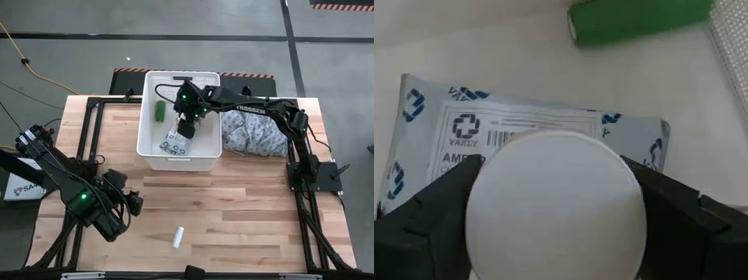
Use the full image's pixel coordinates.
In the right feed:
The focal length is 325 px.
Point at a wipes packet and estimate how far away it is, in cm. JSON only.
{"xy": [467, 123], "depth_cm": 20.1}
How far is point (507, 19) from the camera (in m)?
0.257
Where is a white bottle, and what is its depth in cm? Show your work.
Location: (556, 206)
Edges: (466, 210), (645, 210)
Size in the image = 645 - 466 = 179 px
Real size ~ 4.4 cm
Depth = focal length * real size / size in the image = 325 * 4.4 / 179 = 8.0 cm
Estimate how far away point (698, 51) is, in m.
0.249
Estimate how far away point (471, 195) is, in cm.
7.6
